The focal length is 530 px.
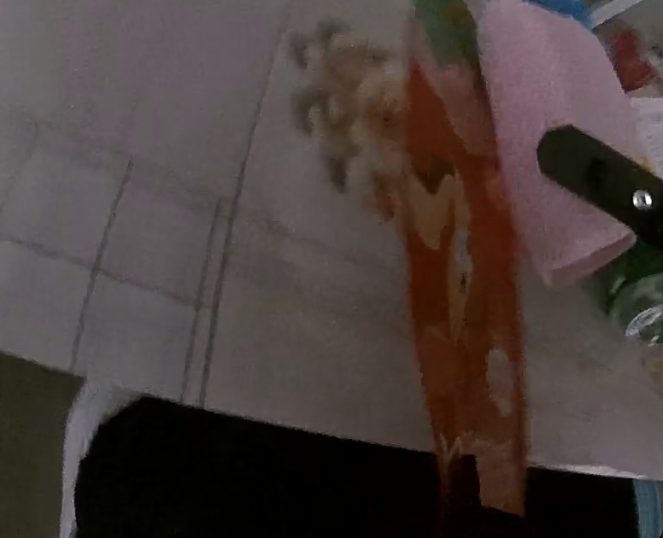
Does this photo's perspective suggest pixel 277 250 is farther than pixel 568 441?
No

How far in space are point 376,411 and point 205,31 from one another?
0.525 feet

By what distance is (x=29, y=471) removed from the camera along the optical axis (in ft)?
1.796

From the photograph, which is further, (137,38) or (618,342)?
(618,342)

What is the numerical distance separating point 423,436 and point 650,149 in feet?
0.739

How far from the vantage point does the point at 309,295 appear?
16.8cm

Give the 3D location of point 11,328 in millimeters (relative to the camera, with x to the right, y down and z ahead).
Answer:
(-78, 11, 109)

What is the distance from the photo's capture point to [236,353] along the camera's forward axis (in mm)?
144

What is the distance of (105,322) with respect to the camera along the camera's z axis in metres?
0.124

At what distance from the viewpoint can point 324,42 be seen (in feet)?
0.788

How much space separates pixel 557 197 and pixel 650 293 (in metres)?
0.158

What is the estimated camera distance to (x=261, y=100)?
0.196 meters

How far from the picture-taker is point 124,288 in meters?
0.131

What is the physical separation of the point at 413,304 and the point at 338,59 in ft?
0.421

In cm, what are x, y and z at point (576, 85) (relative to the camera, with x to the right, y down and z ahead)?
(8.2, -6.8, 16.4)

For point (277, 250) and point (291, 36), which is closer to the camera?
point (277, 250)

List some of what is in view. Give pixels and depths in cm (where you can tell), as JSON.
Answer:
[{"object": "red printed snack bag", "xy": [460, 252]}, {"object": "green plastic bottle", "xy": [661, 295], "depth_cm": 26.4}, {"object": "white tablecloth", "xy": [81, 134], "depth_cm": 14.2}]

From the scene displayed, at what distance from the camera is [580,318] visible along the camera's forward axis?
284 millimetres
